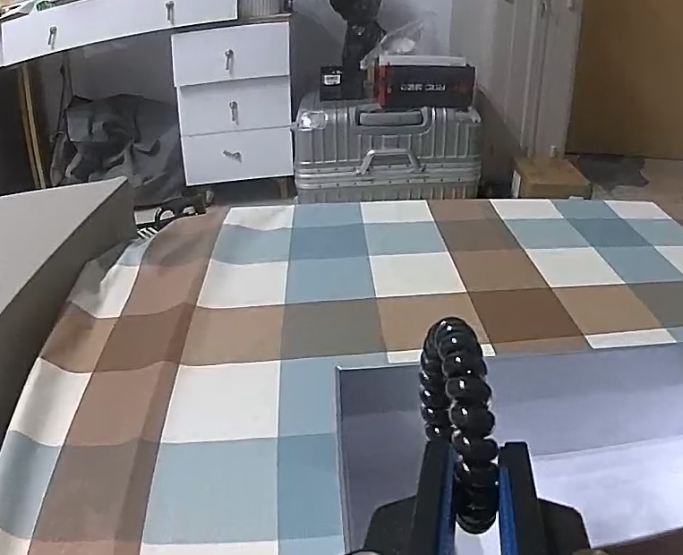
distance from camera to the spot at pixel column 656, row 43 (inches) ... 71.9
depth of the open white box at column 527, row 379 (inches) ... 8.3
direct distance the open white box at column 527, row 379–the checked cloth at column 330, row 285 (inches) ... 8.2
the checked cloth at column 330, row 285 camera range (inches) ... 15.7
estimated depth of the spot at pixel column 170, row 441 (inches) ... 10.6
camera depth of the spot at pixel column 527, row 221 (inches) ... 19.3
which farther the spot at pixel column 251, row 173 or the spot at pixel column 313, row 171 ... spot at pixel column 251, row 173
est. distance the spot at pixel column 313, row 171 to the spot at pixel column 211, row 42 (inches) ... 19.6
